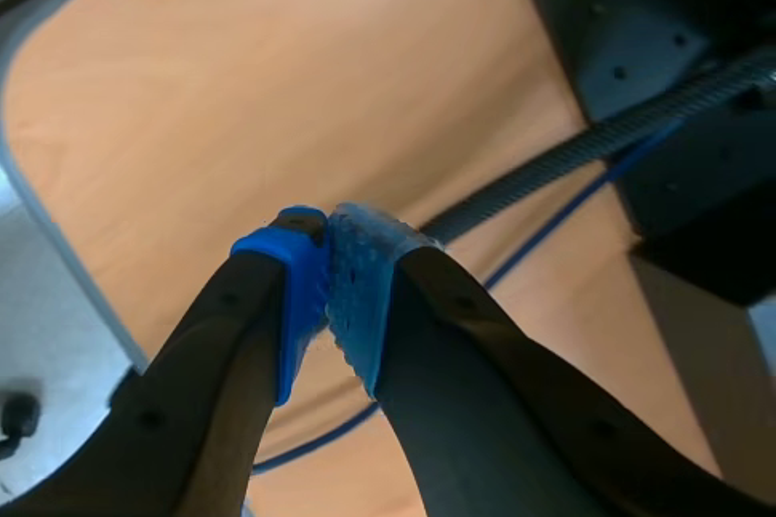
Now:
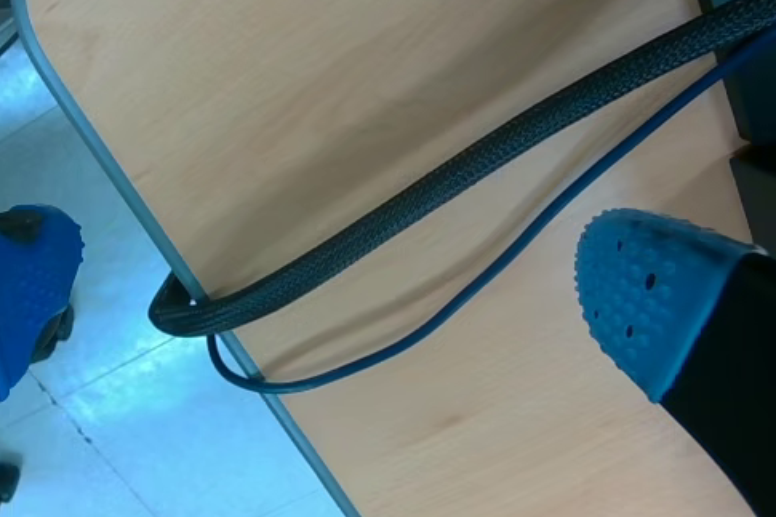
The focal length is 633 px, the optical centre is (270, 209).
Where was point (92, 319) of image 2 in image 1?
[60, 414]
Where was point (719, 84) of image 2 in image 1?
[608, 186]
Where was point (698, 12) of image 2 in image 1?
[584, 126]
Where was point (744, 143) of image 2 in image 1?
[637, 238]
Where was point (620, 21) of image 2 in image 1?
[519, 135]
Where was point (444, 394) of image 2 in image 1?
[388, 477]
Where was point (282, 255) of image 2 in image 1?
hidden
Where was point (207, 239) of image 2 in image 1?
[162, 330]
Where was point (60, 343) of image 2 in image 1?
[24, 440]
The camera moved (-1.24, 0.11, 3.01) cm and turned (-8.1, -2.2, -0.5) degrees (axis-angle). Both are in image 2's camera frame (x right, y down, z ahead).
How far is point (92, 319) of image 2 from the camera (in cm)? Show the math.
Same point in image 1: (60, 414)
Lens distortion: small
With the camera's turn undone = (60, 414) rotated by (8.1, 2.2, 0.5) degrees = (92, 315)
Shift in y = 315 - 319 = -4 px, too small to triangulate
Depth ≈ 108.0 cm
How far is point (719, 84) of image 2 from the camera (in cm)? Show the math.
Same point in image 1: (608, 186)
Lens distortion: small
With the camera's turn undone = (608, 186) rotated by (8.1, 2.2, 0.5) degrees = (646, 97)
Shift in x = 646 - 719 = -73 px
Pixels from centre = 646 - 270 = 376 px
Depth = (focal length · move right - pixels from centre · move ahead) / shift = (633 · (-1.24) - 376 · 3.01) / (-73) = (-784.92 - 1131.76) / (-73) = -1916.68 / (-73) = 26.3 cm
